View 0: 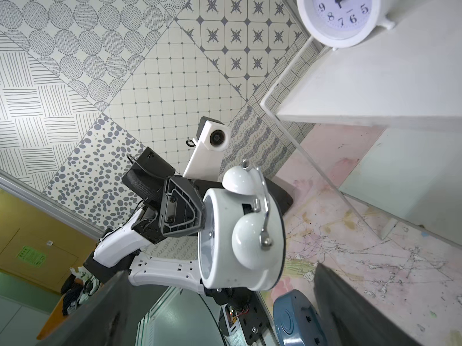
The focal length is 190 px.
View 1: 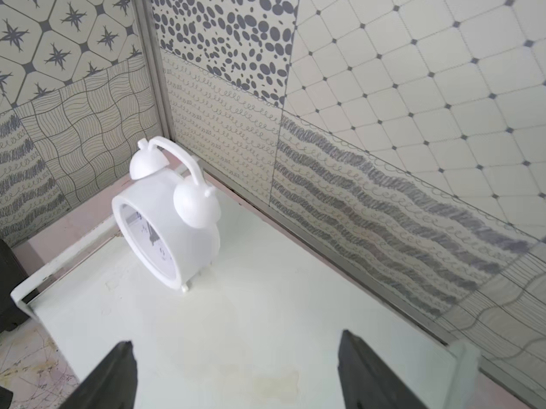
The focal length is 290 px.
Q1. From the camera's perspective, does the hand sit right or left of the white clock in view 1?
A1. Right.

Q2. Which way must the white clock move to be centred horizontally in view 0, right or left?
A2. Left.

